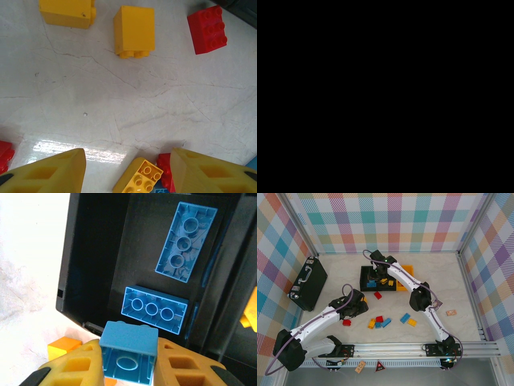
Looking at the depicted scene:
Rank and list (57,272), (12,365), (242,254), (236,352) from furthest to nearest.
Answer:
(12,365)
(57,272)
(236,352)
(242,254)

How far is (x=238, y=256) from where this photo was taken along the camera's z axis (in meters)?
0.080

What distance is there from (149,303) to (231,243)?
0.299 ft

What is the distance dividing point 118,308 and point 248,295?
143mm

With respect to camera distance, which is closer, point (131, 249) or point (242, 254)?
point (242, 254)

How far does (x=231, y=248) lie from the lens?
0.265 ft

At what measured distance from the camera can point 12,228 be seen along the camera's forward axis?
0.275 metres

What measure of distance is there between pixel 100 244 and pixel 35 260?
164 millimetres

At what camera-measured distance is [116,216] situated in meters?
0.167

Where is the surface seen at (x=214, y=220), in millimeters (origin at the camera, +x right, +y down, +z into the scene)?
(81, -64, 143)

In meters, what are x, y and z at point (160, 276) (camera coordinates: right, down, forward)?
(0.037, -0.015, 0.173)

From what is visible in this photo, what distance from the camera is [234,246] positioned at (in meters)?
0.080

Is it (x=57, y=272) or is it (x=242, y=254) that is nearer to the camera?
(x=242, y=254)

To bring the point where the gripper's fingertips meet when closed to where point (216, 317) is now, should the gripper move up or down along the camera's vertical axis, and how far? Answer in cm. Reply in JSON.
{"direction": "up", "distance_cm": 2.0}

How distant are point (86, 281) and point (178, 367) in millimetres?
112

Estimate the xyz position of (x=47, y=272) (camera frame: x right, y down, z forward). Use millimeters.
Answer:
(-128, -28, 253)

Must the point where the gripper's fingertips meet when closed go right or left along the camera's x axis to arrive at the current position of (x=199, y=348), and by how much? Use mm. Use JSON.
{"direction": "right", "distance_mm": 42}

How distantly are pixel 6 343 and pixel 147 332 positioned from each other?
0.382 metres

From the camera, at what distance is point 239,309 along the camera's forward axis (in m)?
0.082

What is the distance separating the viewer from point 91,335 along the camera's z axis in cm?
23.1

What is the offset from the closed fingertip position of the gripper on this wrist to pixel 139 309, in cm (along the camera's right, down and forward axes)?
(1.1, -1.5, 7.1)

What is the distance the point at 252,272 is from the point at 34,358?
0.357m

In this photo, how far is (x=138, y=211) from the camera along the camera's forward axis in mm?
174

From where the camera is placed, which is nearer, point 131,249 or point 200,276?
point 200,276

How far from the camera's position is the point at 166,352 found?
74 millimetres

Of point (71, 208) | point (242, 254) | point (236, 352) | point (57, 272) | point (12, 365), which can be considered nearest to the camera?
point (242, 254)

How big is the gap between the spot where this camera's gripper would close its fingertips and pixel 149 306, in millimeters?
76
